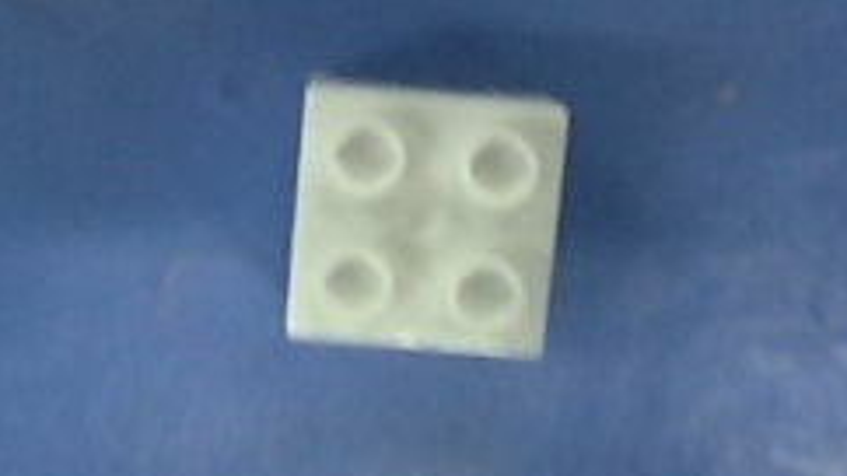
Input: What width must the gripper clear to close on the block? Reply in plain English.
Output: The block has a width of 33 mm.
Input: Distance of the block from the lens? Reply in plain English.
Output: The z-distance from the camera to the block is 202 mm.
